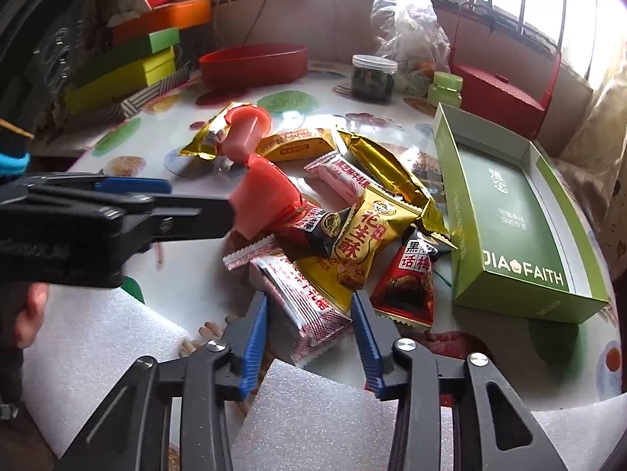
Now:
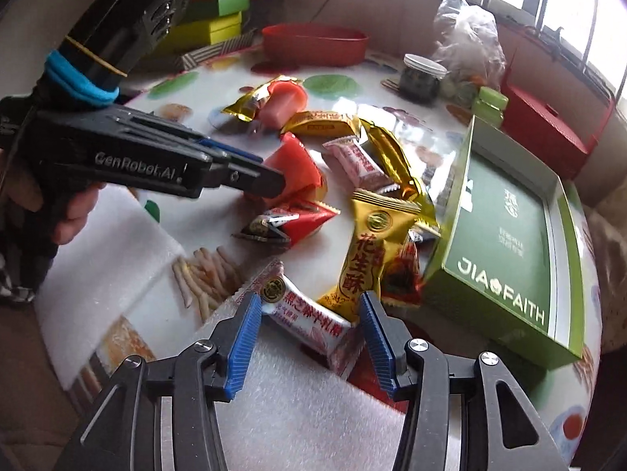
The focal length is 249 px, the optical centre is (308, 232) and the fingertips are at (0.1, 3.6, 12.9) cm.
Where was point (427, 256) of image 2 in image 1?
[450, 264]
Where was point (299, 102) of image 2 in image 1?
[263, 127]
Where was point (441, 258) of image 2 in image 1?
[479, 261]
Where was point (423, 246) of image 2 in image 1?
[441, 252]
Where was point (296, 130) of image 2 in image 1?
[269, 158]
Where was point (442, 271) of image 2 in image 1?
[484, 272]
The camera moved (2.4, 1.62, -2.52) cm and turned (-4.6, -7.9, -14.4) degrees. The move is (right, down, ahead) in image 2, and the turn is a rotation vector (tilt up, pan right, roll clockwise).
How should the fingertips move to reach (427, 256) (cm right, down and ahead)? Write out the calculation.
Match in image 1: (450, 264)
Lens distortion: too large to triangulate
Depth ~ 15.9 cm
Right of the camera ~ 8.3 cm
Down from the camera ~ 1.6 cm
Offset = (right, down, depth) - fingertips = (8.3, 1.6, 15.9) - (0.1, 3.6, 12.9) = (8.2, -2.0, 3.0) cm
Between the fingers? no
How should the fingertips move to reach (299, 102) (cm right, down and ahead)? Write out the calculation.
Match in image 1: (263, 127)
Lens distortion: significant, but it mostly cancels in the depth
Without the rotation = (263, 127) rotated by (4.6, 7.9, 14.4) degrees = (327, 100)
Disparity in x = 327 - 299 = 28 px
Pixels from centre = 327 - 308 = 19 px
Depth = (focal length * move right - pixels from centre * move ahead) / disparity = (249 * 2.4 - 19 * (-2.52)) / 28 = (597.6 - (-47.88)) / 28 = 645.48 / 28 = 23.1 cm
Right of the camera ~ -0.9 cm
Down from the camera ~ -13.3 cm
Offset = (right, down, depth) - fingertips = (-0.9, -13.3, 23.1) - (0.1, 3.6, 12.9) = (-1.0, -16.9, 10.2) cm
Between the fingers? no
